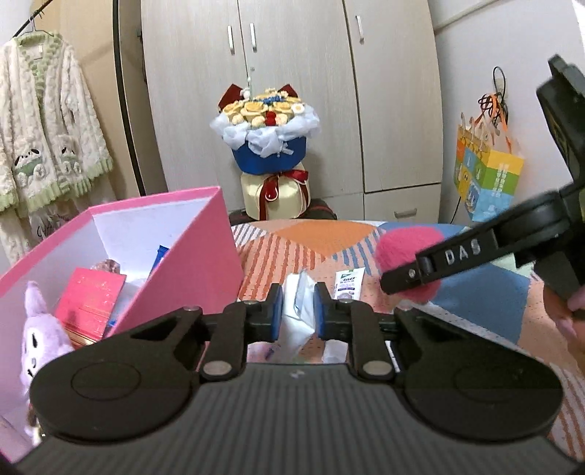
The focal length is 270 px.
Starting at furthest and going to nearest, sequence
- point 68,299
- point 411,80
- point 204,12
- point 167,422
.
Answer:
point 411,80, point 204,12, point 68,299, point 167,422

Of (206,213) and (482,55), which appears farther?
(482,55)

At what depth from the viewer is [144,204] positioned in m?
0.284

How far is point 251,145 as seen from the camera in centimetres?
62.2

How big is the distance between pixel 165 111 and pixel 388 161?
823mm

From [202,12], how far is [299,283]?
3.190 feet

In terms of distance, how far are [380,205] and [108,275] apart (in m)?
0.961

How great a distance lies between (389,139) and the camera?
0.916 metres

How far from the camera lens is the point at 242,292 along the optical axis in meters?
0.295

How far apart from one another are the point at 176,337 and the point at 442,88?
1.176m

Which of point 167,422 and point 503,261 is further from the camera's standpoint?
point 503,261

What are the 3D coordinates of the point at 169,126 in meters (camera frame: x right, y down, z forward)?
(-0.436, -0.342, 0.834)

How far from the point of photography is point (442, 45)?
78.8 centimetres

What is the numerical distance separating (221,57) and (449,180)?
0.980m

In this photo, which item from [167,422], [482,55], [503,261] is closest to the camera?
[167,422]

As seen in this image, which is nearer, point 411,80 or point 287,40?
point 287,40

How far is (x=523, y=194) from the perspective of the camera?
1.726 feet

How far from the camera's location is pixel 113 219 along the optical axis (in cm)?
29.5

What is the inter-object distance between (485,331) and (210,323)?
234mm

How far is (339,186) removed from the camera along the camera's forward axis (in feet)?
3.207

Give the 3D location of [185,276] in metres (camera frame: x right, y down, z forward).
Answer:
(-0.076, 0.036, 0.176)

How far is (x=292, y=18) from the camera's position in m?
0.716

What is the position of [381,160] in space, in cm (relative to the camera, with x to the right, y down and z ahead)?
(31.5, -23.8, 94.8)
